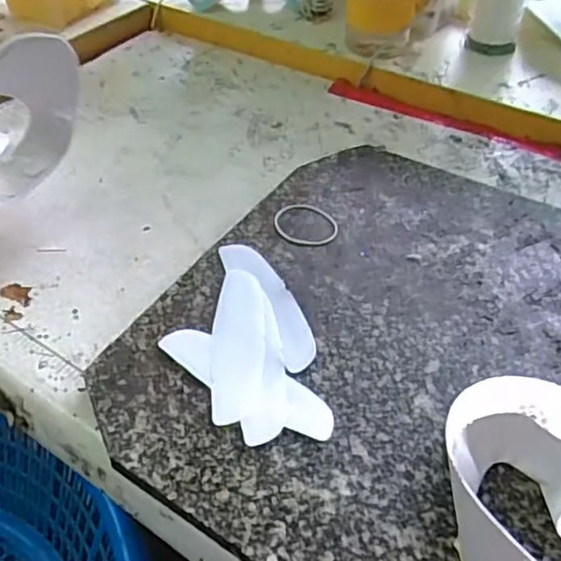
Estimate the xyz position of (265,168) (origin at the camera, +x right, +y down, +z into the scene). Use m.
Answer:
(-0.015, -0.113, 0.607)

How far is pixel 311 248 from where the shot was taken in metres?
0.50

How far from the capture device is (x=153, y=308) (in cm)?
46.1

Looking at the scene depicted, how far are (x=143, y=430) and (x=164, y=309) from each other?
10.1cm

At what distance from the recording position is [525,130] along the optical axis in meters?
0.63

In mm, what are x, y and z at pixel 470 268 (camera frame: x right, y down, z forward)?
(150, -9, 475)

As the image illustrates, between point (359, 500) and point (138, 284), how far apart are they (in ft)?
0.84

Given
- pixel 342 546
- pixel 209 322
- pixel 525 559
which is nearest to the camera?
pixel 525 559

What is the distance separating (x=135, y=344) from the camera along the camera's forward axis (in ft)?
1.44

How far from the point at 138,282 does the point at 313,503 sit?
0.24m

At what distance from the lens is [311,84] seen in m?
0.71

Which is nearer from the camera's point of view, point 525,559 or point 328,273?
point 525,559

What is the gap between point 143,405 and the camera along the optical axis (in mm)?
403

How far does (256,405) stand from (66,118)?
0.32 meters

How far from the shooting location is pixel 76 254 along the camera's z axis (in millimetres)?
530

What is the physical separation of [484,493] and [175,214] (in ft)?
1.17

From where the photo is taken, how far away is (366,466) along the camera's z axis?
36.9cm

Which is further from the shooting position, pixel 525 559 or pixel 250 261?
pixel 250 261

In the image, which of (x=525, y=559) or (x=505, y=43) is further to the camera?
(x=505, y=43)

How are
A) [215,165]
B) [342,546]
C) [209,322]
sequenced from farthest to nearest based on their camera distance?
[215,165], [209,322], [342,546]

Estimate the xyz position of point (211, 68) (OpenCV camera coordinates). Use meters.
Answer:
(-0.085, -0.262, 0.744)

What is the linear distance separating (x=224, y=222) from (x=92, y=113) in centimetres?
24.2

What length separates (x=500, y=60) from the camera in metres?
0.70
